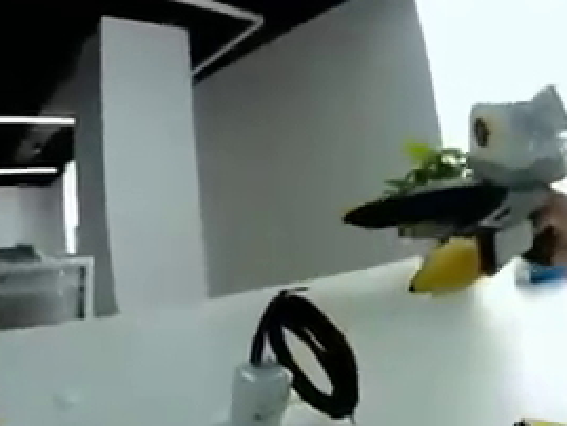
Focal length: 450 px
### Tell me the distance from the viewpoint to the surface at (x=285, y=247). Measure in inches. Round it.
135 inches

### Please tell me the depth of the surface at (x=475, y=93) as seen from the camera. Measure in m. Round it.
2.36 metres

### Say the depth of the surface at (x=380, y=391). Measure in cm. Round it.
43 centimetres

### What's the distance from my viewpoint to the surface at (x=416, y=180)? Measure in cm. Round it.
106 centimetres

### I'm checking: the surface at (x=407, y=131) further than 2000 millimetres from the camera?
yes

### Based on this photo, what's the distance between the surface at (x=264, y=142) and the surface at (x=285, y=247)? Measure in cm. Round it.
86 centimetres

